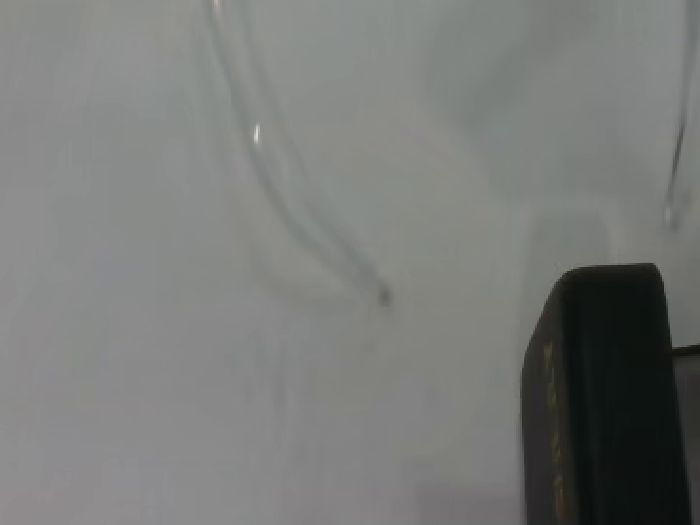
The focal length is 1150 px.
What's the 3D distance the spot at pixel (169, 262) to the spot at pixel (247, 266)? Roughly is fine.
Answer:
I get 3 centimetres.
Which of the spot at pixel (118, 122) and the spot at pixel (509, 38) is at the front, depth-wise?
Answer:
Should be the spot at pixel (509, 38).
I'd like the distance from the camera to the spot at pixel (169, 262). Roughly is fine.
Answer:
Approximately 34 centimetres.
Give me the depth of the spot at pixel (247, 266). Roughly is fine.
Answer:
About 33 centimetres.
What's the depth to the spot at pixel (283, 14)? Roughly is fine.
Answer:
Roughly 35 centimetres.
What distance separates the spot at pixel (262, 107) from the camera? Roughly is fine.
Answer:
The spot at pixel (262, 107) sits about 35 centimetres away.
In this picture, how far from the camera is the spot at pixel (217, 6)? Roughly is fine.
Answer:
About 37 centimetres.
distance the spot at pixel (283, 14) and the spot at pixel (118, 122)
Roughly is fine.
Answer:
6 centimetres
